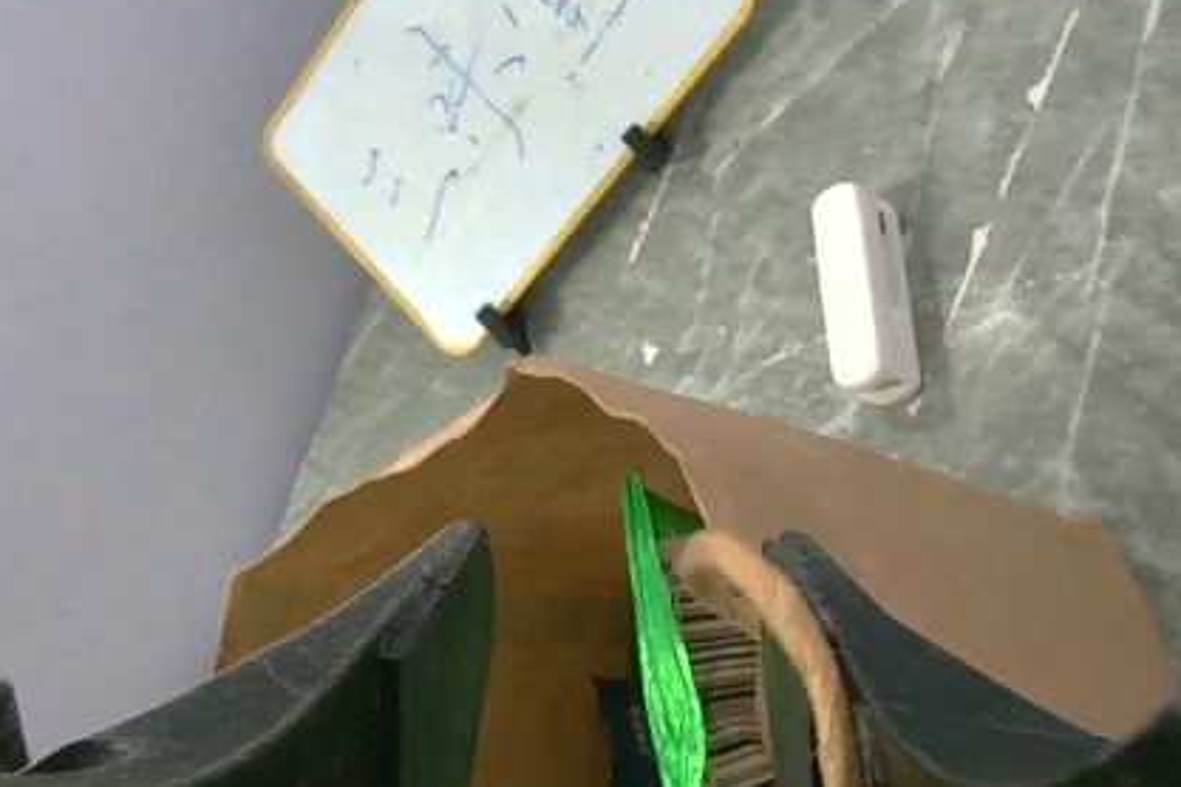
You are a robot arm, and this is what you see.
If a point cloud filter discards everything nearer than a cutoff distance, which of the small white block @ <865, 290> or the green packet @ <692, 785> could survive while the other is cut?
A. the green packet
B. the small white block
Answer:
B
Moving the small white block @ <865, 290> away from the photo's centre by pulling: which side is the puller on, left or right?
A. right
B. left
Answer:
A
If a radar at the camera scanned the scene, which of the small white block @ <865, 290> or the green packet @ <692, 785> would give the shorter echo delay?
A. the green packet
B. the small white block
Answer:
A
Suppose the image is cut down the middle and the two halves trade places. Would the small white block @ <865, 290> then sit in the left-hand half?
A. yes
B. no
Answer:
A
